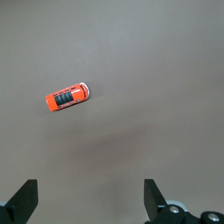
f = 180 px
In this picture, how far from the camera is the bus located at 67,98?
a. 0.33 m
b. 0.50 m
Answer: b
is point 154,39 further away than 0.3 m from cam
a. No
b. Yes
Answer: b
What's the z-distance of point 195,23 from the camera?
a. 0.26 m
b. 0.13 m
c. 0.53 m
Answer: c
